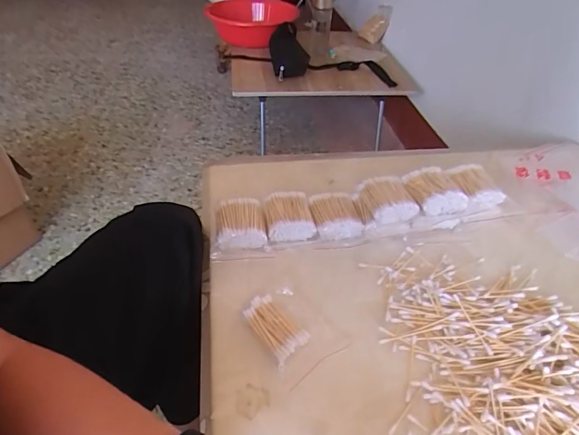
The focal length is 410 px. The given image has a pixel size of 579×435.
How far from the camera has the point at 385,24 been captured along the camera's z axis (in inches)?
60.33

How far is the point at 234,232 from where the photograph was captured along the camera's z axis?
495 mm

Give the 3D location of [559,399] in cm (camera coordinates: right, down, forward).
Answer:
(23.1, 15.6, 34.8)

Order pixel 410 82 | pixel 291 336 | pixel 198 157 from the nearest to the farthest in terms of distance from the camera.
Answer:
pixel 291 336 < pixel 410 82 < pixel 198 157

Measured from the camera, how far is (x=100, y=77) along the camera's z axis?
2.022 meters

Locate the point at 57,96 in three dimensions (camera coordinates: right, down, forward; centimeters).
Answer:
(-100.4, -52.1, 175.6)

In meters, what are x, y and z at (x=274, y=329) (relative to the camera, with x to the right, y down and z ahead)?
(-0.016, 0.114, 0.414)

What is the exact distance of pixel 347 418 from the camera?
14.18 inches

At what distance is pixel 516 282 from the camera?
1.566ft

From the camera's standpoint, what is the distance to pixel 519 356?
39.2 centimetres

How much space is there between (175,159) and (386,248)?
1.062m

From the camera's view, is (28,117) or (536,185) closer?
(536,185)

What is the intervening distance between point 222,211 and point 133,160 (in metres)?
0.968

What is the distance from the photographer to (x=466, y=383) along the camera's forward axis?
387 mm

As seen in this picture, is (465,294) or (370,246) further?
(370,246)

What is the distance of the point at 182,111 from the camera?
67.15 inches

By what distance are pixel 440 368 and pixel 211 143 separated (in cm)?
125.7

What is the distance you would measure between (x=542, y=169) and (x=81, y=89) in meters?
2.006

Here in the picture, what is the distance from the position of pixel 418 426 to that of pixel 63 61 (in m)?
2.342

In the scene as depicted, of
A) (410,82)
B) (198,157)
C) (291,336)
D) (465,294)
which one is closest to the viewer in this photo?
(291,336)

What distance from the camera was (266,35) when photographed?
1.500m

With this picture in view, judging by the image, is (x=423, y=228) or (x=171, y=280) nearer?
(x=171, y=280)

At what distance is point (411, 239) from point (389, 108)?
94.0 centimetres
